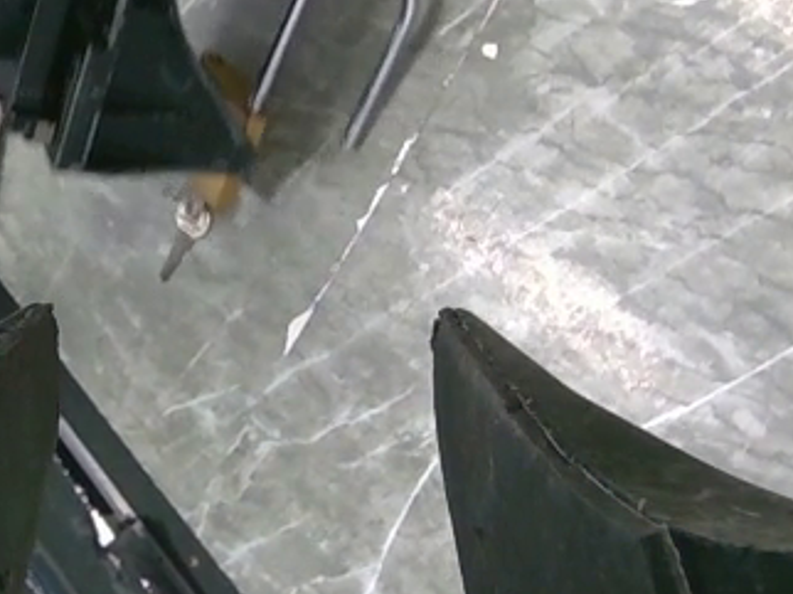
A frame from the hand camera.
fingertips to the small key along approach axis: 20.0 cm.
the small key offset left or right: 3.6 cm to the left.
